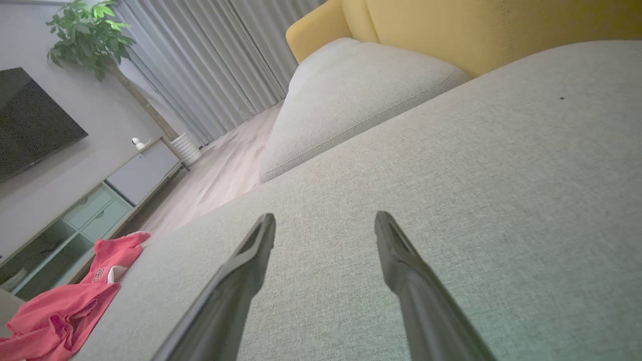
From the camera's viewpoint, is the spot at (283,88) closer in than the spot at (50,238)? (Y/N)
Answer:
N
What's the as-the-crow-flies distance from the spot at (307,345) to the spot at (551,299)?
Answer:
0.15 m
how far is it the spot at (283,88) to the spot at (148,15)
Answer:
1.87 m
